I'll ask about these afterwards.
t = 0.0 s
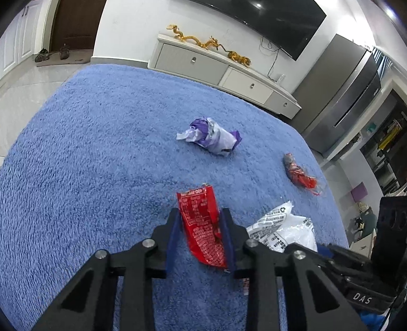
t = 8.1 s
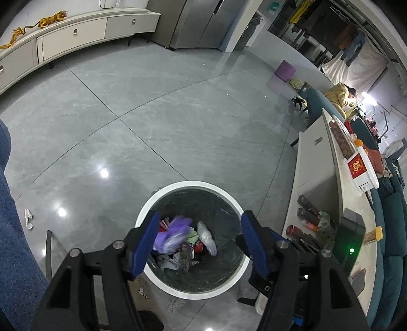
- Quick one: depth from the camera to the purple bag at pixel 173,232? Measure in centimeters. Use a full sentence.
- In this image, the depth of the purple bag at pixel 173,232 is roughly 38.5 centimeters.
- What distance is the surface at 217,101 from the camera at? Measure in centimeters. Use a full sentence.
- In this image, the depth of the surface at 217,101 is roughly 105.6 centimeters.
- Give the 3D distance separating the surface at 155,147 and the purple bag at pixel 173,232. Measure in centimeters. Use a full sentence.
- The 3D distance between the surface at 155,147 and the purple bag at pixel 173,232 comes to 40.7 centimeters.
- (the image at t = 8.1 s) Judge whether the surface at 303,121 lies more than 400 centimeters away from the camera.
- No
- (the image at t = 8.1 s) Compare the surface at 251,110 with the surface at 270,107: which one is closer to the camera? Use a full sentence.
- Of the surface at 251,110 and the surface at 270,107, nearest the camera position is the surface at 251,110.
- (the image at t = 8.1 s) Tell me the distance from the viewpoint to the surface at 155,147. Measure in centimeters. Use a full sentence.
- The camera sees the surface at 155,147 at a depth of 67.5 centimeters.
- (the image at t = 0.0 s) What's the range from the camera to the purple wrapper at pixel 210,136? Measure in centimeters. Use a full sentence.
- The distance from the camera to the purple wrapper at pixel 210,136 is 17.6 centimeters.
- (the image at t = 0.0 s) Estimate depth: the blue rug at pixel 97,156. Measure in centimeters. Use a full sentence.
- The depth at the blue rug at pixel 97,156 is 13.0 centimeters.
